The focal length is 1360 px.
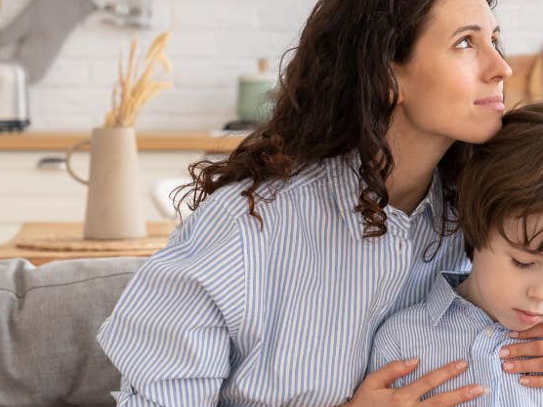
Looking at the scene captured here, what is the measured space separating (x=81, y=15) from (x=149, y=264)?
347 centimetres

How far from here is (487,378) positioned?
152 centimetres

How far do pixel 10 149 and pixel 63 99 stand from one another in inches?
25.4

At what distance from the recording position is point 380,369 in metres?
1.54

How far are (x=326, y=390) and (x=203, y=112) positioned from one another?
11.2ft

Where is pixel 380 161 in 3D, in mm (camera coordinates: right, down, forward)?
(126, -49, 1566)

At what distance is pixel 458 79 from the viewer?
5.07 ft

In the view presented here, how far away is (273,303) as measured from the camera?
155 centimetres

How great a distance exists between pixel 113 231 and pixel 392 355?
1.12 metres

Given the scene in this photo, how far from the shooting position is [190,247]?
1.55m

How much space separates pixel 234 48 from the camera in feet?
16.0

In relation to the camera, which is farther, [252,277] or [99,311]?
[99,311]

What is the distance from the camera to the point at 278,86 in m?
1.71

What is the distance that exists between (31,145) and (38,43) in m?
0.73

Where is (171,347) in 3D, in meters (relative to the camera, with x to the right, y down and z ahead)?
(-0.11, 0.16, 1.50)

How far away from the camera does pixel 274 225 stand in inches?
61.4

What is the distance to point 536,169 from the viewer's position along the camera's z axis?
146 centimetres

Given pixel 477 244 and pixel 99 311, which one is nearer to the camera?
pixel 477 244

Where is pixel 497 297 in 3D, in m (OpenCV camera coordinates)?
(0.25, 0.11, 1.51)

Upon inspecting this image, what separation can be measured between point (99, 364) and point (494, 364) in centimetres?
56

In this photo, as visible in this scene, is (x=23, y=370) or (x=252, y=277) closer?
(x=252, y=277)
